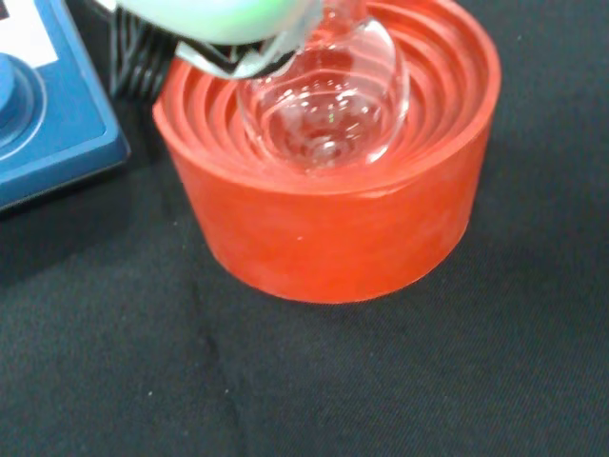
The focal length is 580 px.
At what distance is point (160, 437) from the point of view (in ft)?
0.496

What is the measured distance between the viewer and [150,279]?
18.1 cm

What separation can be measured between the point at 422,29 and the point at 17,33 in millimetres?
133

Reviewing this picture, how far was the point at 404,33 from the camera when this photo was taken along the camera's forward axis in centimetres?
17.9

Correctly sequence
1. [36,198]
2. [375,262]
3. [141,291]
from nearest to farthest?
[375,262] < [141,291] < [36,198]

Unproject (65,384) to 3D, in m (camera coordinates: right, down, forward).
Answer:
(-0.067, 0.043, 0.162)

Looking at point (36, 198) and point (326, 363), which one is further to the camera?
point (36, 198)

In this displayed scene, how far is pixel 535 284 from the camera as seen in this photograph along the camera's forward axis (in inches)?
6.76

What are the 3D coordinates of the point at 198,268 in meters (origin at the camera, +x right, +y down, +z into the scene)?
(-0.034, 0.012, 0.183)

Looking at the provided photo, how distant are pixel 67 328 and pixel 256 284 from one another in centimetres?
5.7

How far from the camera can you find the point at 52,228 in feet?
0.646

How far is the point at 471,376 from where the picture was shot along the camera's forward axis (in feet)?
0.511

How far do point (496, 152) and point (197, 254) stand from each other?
10.9cm

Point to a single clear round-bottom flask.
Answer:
(328, 106)

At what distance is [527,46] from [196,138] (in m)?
0.154

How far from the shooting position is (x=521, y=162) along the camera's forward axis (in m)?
0.201

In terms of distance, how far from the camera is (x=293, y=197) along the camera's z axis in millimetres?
134
